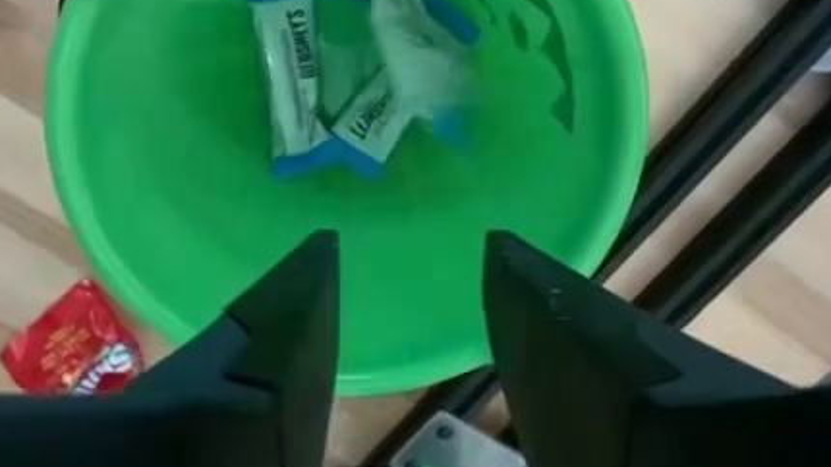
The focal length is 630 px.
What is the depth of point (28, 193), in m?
0.321
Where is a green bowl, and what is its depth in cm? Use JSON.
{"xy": [140, 234], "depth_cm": 19.8}
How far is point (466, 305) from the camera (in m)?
0.215
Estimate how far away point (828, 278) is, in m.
0.346
